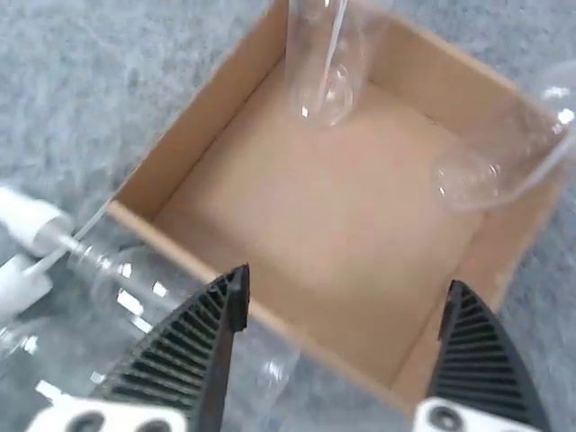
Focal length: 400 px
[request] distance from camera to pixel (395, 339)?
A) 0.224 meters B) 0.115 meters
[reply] A) 0.224 meters
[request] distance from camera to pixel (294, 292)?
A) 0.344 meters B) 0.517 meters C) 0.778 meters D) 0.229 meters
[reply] D) 0.229 meters
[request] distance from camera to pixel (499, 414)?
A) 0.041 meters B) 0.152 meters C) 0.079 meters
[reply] C) 0.079 meters
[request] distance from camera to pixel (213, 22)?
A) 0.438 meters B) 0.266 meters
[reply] B) 0.266 meters
